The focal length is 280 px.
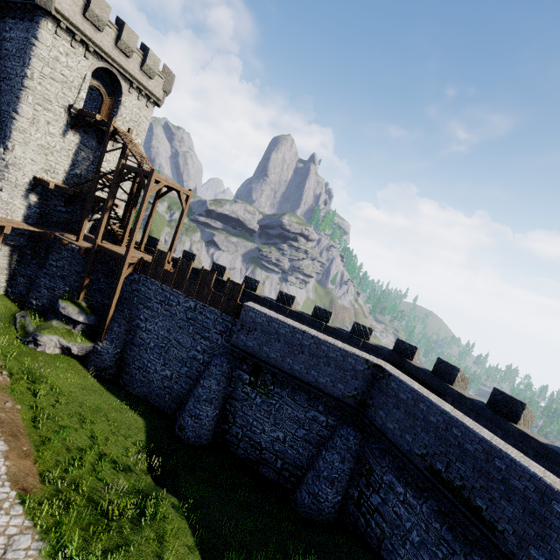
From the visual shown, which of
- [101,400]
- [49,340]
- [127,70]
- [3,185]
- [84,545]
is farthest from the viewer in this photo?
[127,70]

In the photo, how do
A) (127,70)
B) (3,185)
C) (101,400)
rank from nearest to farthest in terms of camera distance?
(101,400)
(3,185)
(127,70)

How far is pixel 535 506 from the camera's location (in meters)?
8.22

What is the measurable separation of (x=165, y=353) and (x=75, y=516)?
999 centimetres

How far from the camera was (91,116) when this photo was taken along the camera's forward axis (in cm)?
2102

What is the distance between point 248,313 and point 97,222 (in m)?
19.9

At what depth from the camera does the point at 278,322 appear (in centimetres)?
1593

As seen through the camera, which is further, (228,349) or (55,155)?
(55,155)

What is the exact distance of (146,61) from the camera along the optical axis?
2422 cm

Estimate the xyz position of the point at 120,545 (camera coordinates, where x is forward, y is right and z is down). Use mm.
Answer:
(8906, -5079, 8447)

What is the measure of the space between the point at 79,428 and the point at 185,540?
7.70 metres

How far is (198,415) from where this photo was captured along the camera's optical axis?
16406mm

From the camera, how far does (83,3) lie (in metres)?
19.5

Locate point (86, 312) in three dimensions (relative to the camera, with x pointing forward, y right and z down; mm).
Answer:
(19531, -13519, 2289)

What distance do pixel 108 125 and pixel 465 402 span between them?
1195 inches

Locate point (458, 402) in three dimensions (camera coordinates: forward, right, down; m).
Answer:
(14.25, 9.06, 6.26)

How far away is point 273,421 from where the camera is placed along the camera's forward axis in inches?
645

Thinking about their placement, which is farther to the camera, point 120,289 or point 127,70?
point 127,70

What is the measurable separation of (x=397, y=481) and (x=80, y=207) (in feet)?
98.3

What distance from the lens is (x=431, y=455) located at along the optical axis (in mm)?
10953

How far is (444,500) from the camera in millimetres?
10266

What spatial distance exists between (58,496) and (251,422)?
9283 mm

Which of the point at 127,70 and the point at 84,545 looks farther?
the point at 127,70
